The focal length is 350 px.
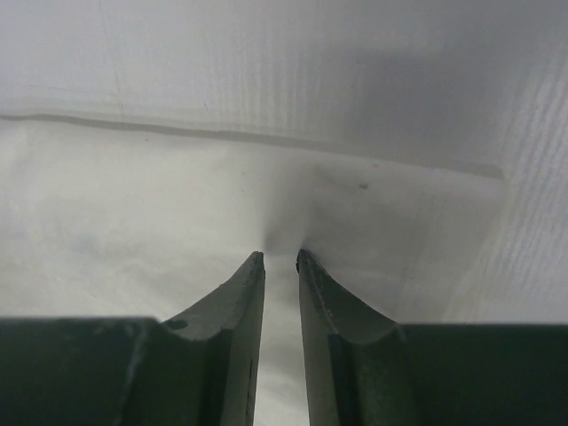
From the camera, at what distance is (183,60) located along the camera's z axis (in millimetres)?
135

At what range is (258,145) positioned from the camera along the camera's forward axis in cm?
13.7

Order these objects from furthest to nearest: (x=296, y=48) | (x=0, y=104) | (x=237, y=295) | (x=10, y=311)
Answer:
1. (x=10, y=311)
2. (x=0, y=104)
3. (x=296, y=48)
4. (x=237, y=295)

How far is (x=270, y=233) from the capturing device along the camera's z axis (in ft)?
0.503

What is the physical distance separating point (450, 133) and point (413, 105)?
0.014 metres

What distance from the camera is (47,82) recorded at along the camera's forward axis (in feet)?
0.573

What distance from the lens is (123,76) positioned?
15.2 centimetres

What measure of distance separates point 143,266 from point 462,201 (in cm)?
17.3

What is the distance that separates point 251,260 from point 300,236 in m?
0.028

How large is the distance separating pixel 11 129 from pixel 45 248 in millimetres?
87

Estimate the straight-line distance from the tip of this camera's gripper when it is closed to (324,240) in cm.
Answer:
2.1

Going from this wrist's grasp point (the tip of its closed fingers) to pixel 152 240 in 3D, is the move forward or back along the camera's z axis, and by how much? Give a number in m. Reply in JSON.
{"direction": "forward", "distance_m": 0.041}

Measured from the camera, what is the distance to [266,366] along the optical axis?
0.197 meters

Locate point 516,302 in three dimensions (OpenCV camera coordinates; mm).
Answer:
(81, 30, 120)

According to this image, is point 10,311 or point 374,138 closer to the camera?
point 374,138

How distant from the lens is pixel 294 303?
0.544 ft

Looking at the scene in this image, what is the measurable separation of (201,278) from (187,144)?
2.88 inches

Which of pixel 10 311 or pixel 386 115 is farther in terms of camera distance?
pixel 10 311

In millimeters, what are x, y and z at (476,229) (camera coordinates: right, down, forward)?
(64, 4, 115)

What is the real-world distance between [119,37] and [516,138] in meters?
0.153

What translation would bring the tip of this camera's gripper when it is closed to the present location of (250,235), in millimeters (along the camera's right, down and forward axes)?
(-14, -9, 9)

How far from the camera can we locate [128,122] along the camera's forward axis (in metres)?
0.162

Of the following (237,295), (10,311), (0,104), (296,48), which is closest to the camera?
(237,295)

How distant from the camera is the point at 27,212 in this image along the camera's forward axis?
23.7cm

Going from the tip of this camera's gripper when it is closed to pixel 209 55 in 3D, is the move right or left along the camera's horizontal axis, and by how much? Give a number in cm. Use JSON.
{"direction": "left", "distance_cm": 2.7}

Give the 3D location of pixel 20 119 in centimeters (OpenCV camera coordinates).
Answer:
(-15.2, -5.7, 19.7)

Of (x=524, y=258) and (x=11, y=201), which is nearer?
(x=524, y=258)
